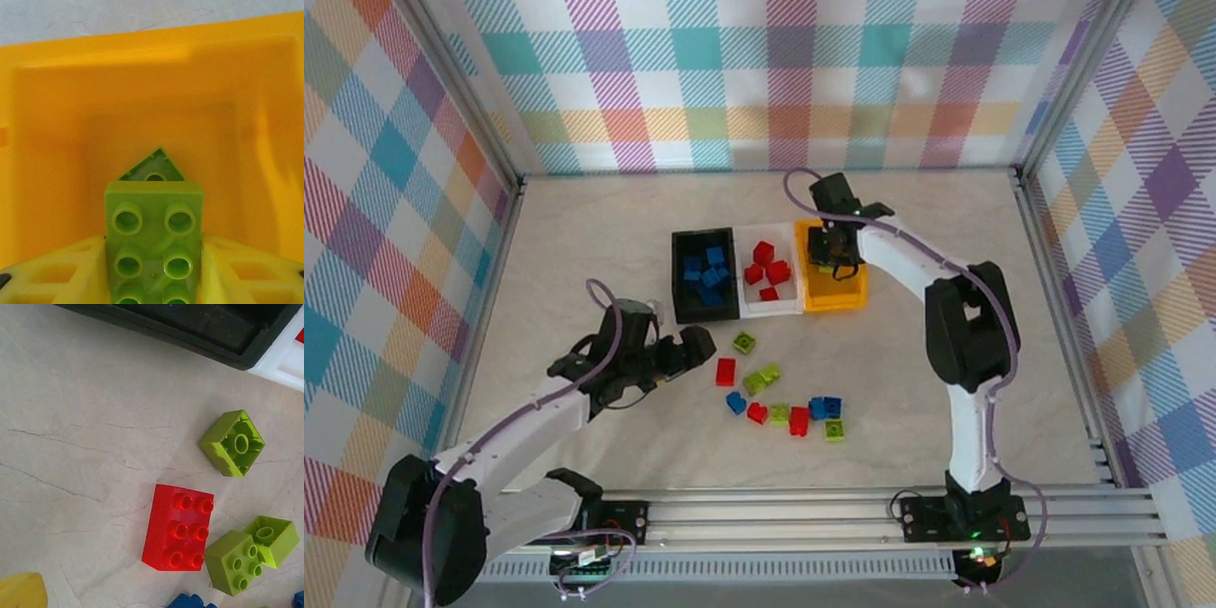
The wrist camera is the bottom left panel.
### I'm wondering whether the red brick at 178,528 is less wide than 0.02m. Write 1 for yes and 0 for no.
0

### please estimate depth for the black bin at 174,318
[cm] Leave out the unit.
14.6

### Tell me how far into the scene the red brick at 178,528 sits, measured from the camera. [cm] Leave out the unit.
17.2

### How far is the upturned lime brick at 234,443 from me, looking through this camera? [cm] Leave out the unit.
19.4

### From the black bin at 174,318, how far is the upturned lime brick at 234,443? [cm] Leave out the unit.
8.3

